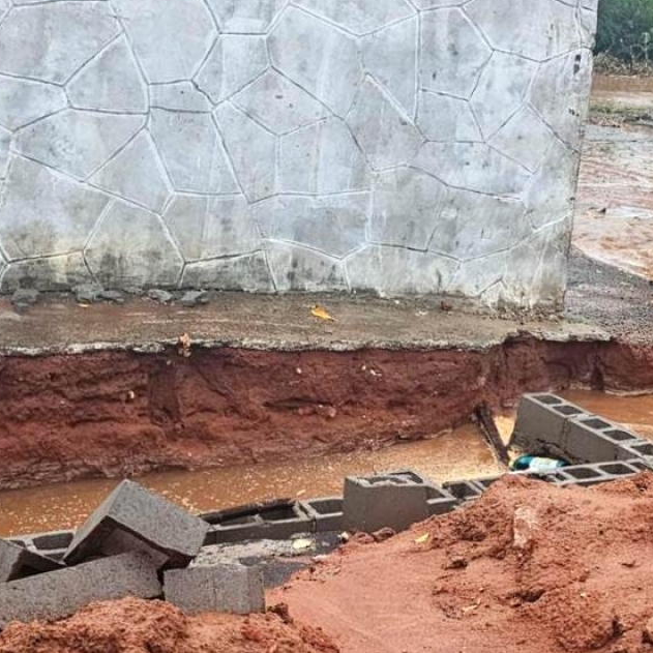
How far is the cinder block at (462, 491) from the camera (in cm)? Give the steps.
Endpoints: (447, 490), (486, 486)
Physical span: about 19.3 cm
Span in the image = sqrt((486 - 447)^2 + (490 - 486)^2) = 39 px
Focal length: about 1090 px
Depth = focal length * physical span / span in the image = 1090 * 19.3 / 39 = 539.4 cm
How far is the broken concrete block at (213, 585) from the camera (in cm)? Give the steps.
Endpoints: (162, 589), (265, 589)
Physical span: about 29.2 cm
Span in the image = 265 - 162 = 103 px
Depth = focal length * physical span / span in the image = 1090 * 29.2 / 103 = 309.0 cm
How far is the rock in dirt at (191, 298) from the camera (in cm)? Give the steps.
Endpoints: (179, 298), (209, 298)
Physical span: about 18.8 cm
Span in the image = 209 - 179 = 30 px
Depth = focal length * physical span / span in the image = 1090 * 18.8 / 30 = 683.1 cm
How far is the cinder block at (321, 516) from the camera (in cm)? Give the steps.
Endpoints: (300, 502), (342, 502)
Physical span: about 19.3 cm
Span in the image = 342 - 300 = 42 px
Depth = focal length * physical span / span in the image = 1090 * 19.3 / 42 = 500.9 cm
